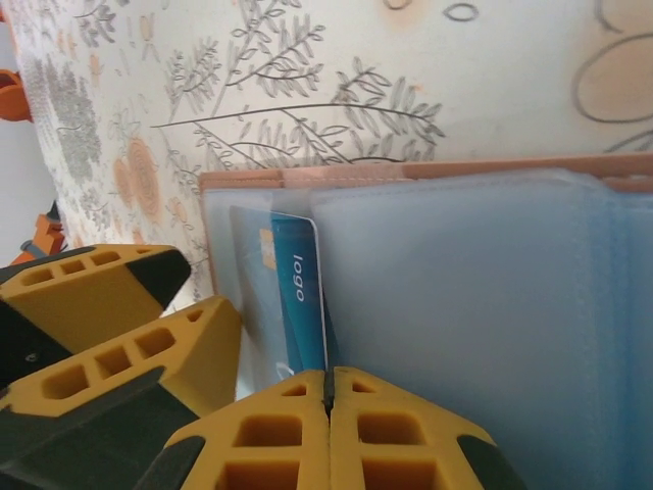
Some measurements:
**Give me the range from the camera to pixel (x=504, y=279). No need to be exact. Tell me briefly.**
That's 7 cm.

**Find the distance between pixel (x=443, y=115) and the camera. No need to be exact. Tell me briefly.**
It's 7 cm away.

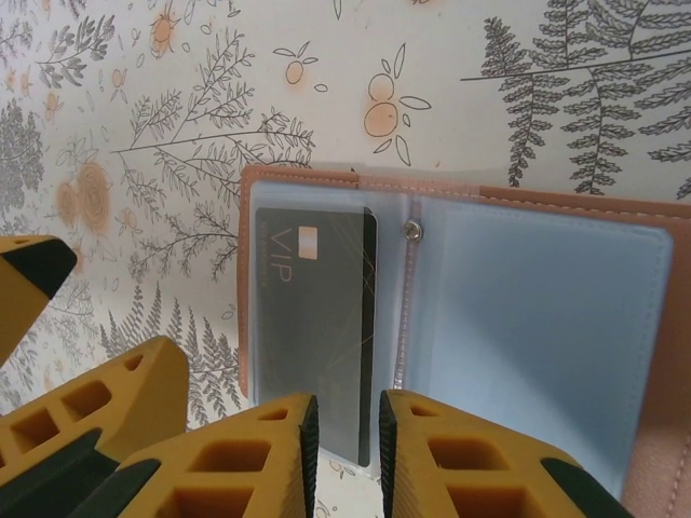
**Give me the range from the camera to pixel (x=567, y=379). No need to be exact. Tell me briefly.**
That's 11 cm.

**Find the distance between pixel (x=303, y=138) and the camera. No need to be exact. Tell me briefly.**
It's 16 cm away.

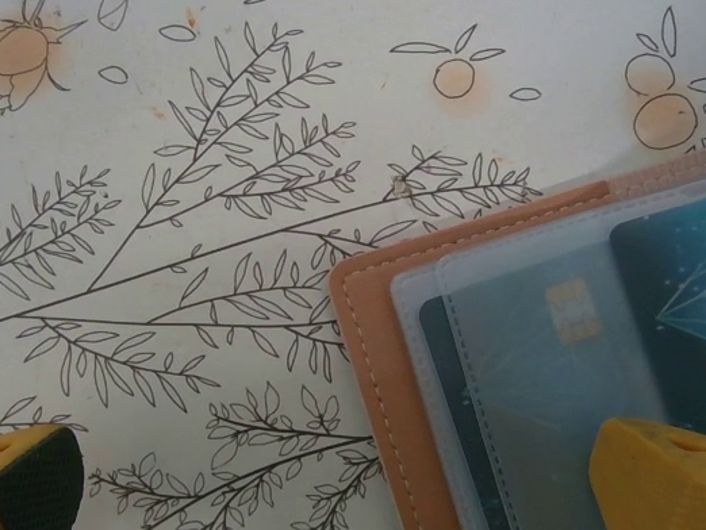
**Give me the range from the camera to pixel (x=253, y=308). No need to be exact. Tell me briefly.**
That's 11 cm.

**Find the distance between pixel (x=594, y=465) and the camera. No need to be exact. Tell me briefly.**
It's 10 cm away.

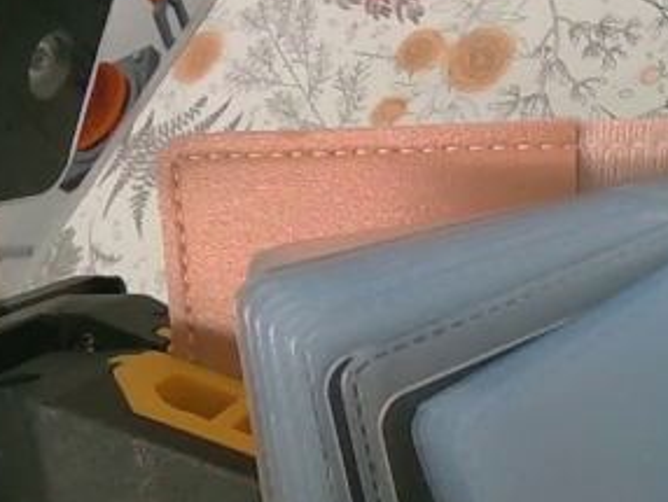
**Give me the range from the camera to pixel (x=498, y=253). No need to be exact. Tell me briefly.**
That's 10 cm.

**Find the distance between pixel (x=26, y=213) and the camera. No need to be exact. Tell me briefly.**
It's 70 cm away.

